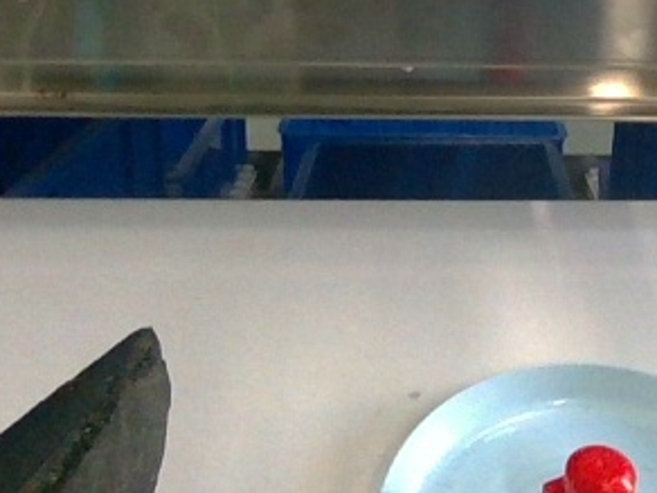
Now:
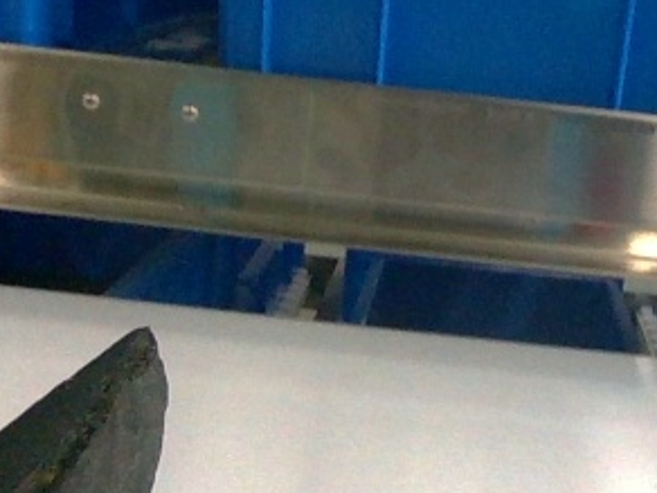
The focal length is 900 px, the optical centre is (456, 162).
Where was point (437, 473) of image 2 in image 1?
[323, 332]
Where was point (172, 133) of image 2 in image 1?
[10, 16]
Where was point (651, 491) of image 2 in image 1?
[540, 327]
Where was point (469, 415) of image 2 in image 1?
[358, 273]
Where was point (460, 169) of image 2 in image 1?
[317, 23]
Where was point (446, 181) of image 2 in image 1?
[305, 37]
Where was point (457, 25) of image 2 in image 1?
out of view
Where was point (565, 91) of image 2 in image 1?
out of view
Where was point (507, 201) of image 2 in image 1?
[371, 52]
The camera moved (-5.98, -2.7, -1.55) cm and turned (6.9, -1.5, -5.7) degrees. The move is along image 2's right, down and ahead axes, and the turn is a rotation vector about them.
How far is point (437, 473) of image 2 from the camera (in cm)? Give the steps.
Same point in image 1: (323, 332)
Lens distortion: small
With the camera's turn undone = (323, 332) rotated by (-6.9, 1.5, 5.7) degrees = (321, 433)
Shift in x = 321 - 437 = -116 px
Pixels from centre = 321 - 456 = -135 px
Depth = (focal length × move right - pixels from centre × move ahead) / shift = (900 × (-5.98) - (-135) × (-1.55)) / (-116) = (-5382 - 209.25) / (-116) = -5591.25 / (-116) = 48.2 cm
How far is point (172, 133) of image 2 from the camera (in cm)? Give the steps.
Same point in image 1: (10, 16)
Lens distortion: small
With the camera's turn undone = (10, 16) rotated by (-6.9, 1.5, 5.7) degrees = (56, 86)
Shift in x = 56 - 172 = -116 px
Pixels from centre = 56 - 456 = -400 px
Depth = (focal length × move right - pixels from centre × move ahead) / shift = (900 × (-5.98) - (-400) × (-1.55)) / (-116) = (-5382 - 620) / (-116) = -6002 / (-116) = 51.7 cm
